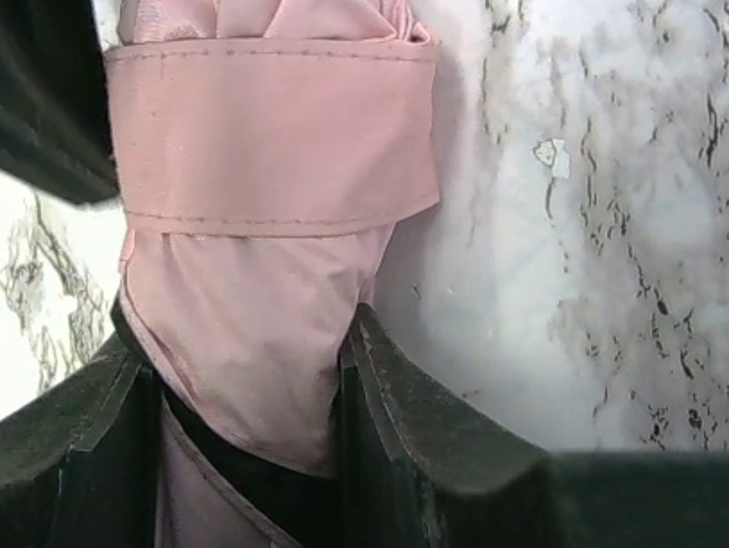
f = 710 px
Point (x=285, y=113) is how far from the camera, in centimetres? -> about 10.5 cm
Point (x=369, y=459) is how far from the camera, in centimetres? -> about 9.3 cm
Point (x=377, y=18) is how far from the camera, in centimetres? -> about 10.9 cm
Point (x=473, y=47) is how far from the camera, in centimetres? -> about 13.0 cm
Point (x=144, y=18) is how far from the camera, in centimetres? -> about 10.6 cm
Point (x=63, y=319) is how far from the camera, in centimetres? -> about 20.8 cm
